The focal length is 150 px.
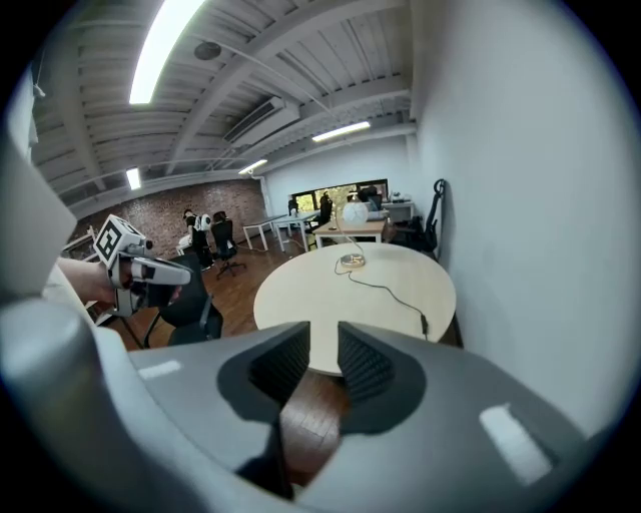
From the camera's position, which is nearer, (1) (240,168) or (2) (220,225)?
(2) (220,225)

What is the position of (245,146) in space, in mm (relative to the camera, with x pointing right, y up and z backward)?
(-1836, 2543, -2990)

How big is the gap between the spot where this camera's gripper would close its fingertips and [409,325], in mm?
458

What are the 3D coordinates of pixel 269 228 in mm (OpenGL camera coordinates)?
(-2106, 940, -5891)

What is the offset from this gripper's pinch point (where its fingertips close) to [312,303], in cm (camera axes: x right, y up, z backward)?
(-3.1, -16.1, -51.0)

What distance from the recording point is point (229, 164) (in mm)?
3924

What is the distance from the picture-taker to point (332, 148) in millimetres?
3827

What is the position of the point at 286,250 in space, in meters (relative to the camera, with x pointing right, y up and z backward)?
(-0.850, 0.030, -3.602)

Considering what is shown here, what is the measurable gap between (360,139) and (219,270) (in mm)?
4504

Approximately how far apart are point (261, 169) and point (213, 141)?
7.424ft

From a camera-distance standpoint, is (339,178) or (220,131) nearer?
(220,131)

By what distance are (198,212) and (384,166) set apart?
5421mm

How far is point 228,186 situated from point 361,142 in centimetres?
445.2

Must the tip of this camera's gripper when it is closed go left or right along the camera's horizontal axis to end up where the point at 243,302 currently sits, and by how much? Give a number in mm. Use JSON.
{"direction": "left", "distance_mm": 1096}

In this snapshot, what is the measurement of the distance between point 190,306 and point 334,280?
1075 mm

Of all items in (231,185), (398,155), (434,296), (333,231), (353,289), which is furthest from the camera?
(231,185)

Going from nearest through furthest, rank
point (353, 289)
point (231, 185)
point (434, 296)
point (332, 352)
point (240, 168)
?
point (332, 352) → point (434, 296) → point (353, 289) → point (240, 168) → point (231, 185)

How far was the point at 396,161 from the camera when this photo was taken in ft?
10.582

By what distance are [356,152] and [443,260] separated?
11.503 ft

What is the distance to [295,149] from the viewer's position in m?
3.874

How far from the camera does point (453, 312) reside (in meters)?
0.401

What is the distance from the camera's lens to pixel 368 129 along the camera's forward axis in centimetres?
281.0

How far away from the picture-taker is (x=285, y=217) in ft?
11.845

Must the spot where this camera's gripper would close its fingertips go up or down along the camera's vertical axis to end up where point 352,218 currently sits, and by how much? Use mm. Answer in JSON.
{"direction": "up", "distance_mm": 216}

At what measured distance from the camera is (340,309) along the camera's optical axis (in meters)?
0.555

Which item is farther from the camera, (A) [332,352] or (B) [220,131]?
(B) [220,131]

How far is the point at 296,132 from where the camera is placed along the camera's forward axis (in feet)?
10.565
